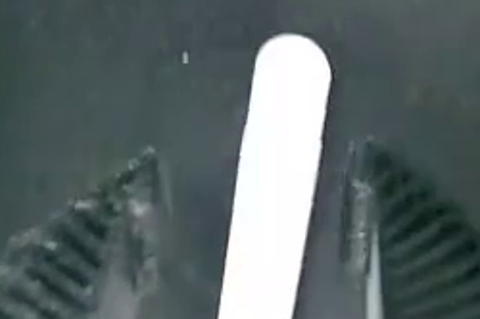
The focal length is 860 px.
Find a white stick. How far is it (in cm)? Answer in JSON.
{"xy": [279, 156], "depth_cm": 14.7}
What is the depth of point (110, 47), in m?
0.143
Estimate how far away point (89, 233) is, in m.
0.113
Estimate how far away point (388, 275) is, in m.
0.106
